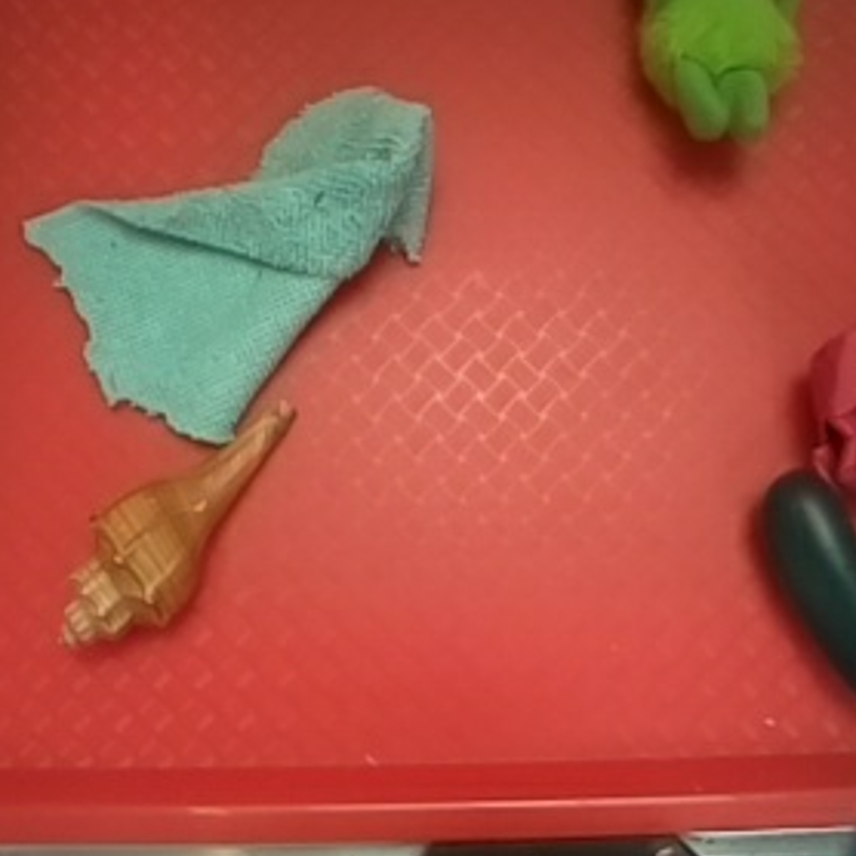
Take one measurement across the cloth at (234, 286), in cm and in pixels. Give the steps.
True size ≈ 10.2 cm
Opposite edges: (87, 347), (426, 209)
Apparent size = √((426 - 87)² + (347 - 209)²) = 366 px
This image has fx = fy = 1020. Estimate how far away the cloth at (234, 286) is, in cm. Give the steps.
Distance = focal length × true size / apparent size = 1020 × 10.2 / 366 = 28.4 cm
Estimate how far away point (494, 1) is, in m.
0.291
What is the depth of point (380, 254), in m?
0.286
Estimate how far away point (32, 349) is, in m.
0.283
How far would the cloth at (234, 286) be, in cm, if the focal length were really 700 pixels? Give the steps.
Distance = focal length × true size / apparent size = 700 × 10.2 / 366 = 19.5 cm
